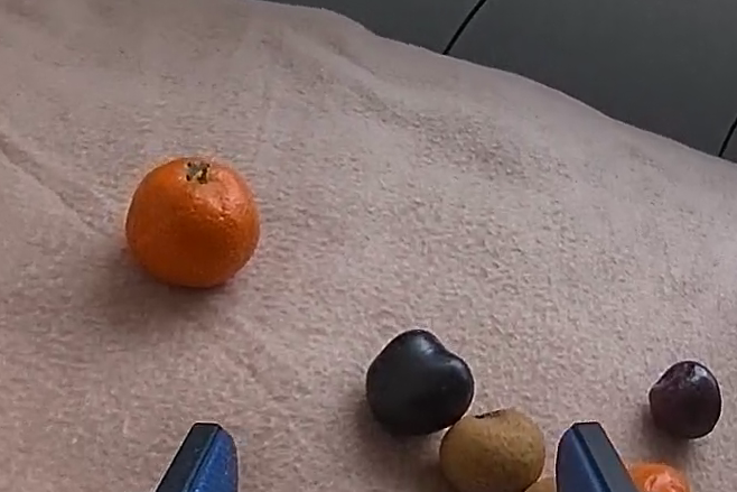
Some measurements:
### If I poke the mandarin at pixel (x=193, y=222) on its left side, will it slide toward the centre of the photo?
Yes.

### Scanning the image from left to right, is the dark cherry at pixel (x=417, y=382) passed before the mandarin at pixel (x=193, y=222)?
No.

